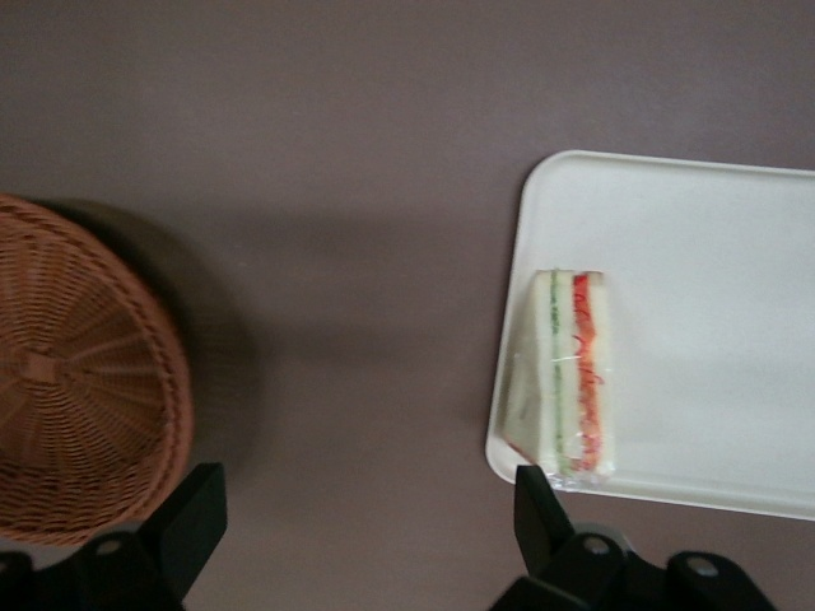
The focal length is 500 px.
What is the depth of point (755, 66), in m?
0.319
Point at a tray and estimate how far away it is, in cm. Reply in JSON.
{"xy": [713, 255], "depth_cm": 35.3}
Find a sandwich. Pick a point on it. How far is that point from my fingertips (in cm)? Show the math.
Where the fingertips would meet: pixel (374, 470), depth ≈ 16.3 cm
Sandwich: pixel (572, 383), depth ≈ 32.0 cm
Ahead = object depth − fingertip depth = 32.0 − 16.3 = 15.7 cm
Right of the fingertips ≈ 11.7 cm
Down from the fingertips ≈ -0.6 cm
Total distance = √(ahead² + right² + down²) = √(15.7² + 11.7² + (-0.6)²) = 19.6 cm
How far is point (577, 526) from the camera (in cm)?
42.7
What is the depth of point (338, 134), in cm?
35.3
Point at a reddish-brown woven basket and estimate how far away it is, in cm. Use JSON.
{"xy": [77, 383], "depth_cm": 40.7}
